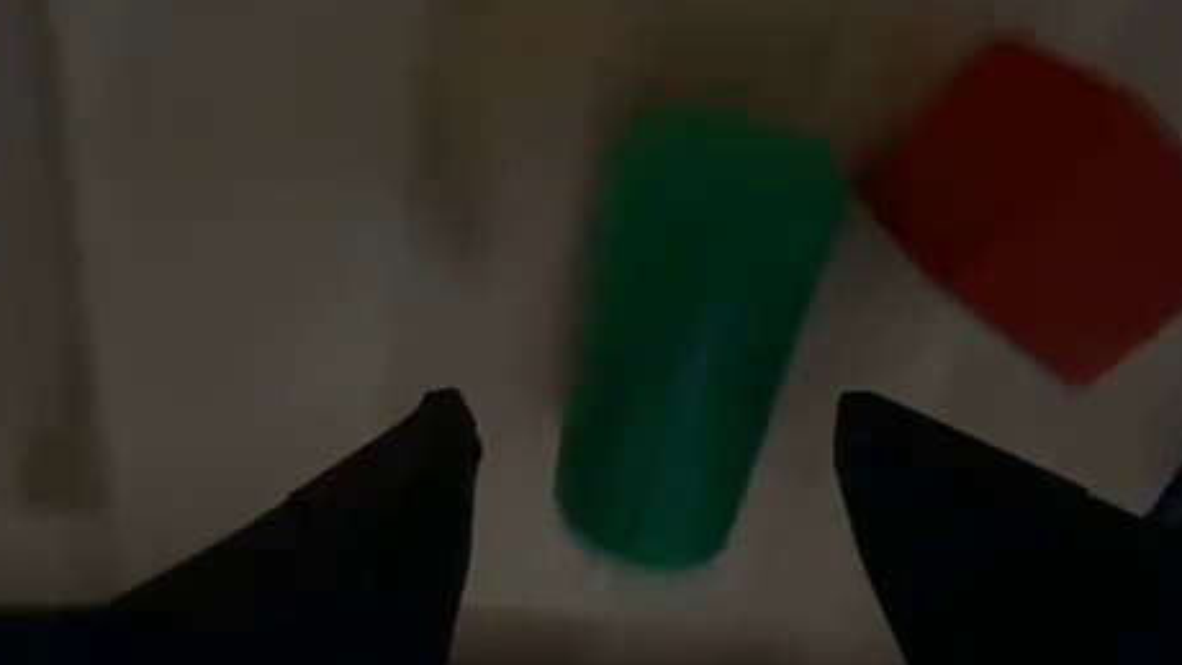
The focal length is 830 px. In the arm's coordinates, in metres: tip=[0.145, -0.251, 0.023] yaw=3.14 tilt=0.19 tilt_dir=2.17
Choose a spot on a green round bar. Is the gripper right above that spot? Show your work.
Green round bar: pixel (692, 335)
Where the gripper would land: (666, 425)
Error right in the picture ≈ 0.003 m
Error up in the picture ≈ 0.014 m
Picture right, in the arm's axes = (cos(yaw), sin(yaw)) = (cos(3.14), sin(3.14)) = (-1.000, 0.002)
Picture up, in the arm's axes = (-sin(yaw), cos(yaw)) = (-0.002, -1.000)
Move = error right * picture right + error up * picture up = 0.003 * (-1.000, 0.002) + 0.014 * (-0.002, -1.000) = (-0.003, -0.014) m
Goal = tip + move = (0.145, -0.251) + (-0.003, -0.014) = (0.142, -0.265) m
Distance to move = sqrt((-0.003)^2 + (-0.014)^2) = 0.014 m
Lined up (within 0.02 m)? 0.014 < 0.02, so yes
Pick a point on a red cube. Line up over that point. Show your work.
Red cube: pixel (1059, 204)
Where the gripper would land: (666, 425)
Error right in the picture ≈ 0.049 m
Error up in the picture ≈ 0.029 m
Picture right, in the arm's axes = (cos(yaw), sin(yaw)) = (cos(3.14), sin(3.14)) = (-1.000, 0.002)
Picture up, in the arm's axes = (-sin(yaw), cos(yaw)) = (-0.002, -1.000)
Move = error right * picture right + error up * picture up = 0.049 * (-1.000, 0.002) + 0.029 * (-0.002, -1.000) = (-0.049, -0.029) m
Goal = tip + move = (0.145, -0.251) + (-0.049, -0.029) = (0.096, -0.280) m
Distance to move = sqrt((-0.049)^2 + (-0.029)^2) = 0.057 m
Lined up before the move (within 0.02 m)? 0.057 >= 0.02, so no
